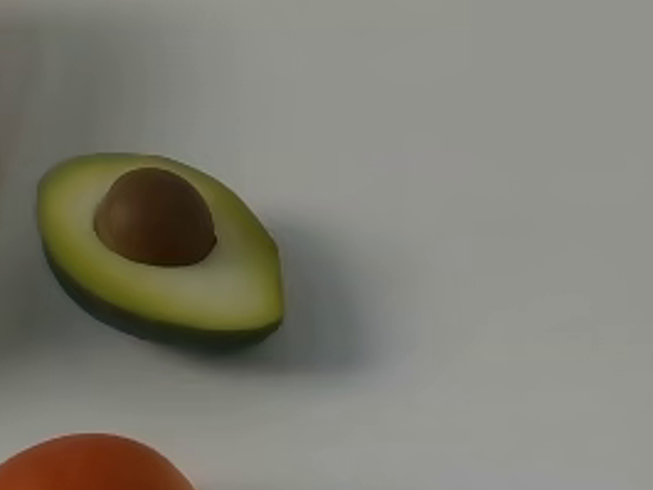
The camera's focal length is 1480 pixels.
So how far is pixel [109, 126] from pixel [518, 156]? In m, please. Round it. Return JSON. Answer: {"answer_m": 0.16}
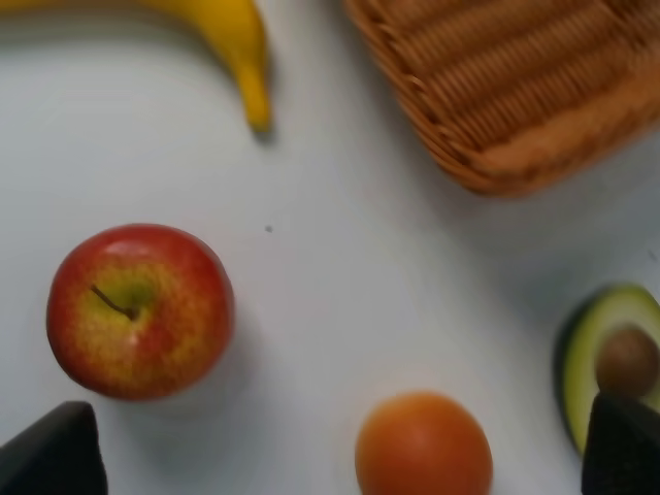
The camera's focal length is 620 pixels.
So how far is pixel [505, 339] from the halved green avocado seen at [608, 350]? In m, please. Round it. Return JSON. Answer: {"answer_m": 0.06}
